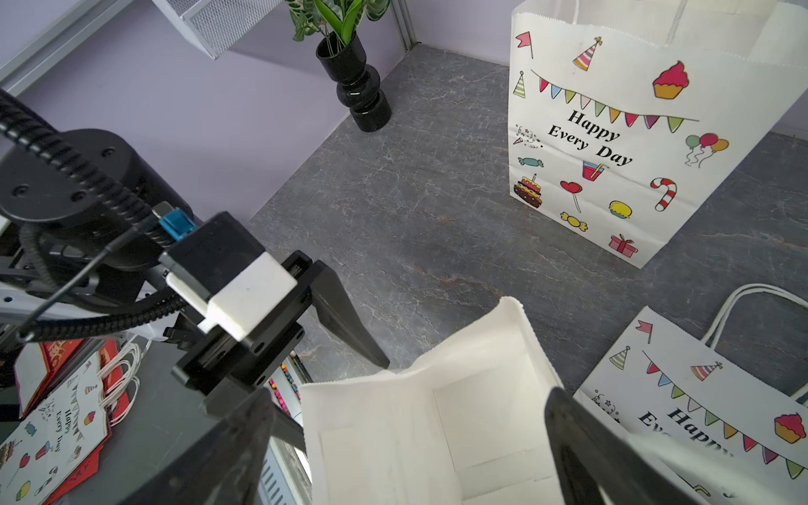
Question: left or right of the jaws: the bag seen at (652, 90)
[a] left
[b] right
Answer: b

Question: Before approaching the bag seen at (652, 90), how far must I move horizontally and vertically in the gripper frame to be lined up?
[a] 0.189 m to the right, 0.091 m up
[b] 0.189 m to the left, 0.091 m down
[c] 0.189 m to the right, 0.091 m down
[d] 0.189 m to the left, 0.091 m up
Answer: a

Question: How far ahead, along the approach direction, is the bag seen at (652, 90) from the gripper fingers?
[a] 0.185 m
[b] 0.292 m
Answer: a

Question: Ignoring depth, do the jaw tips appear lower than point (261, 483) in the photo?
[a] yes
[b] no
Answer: b

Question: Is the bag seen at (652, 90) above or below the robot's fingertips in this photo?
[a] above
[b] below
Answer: a

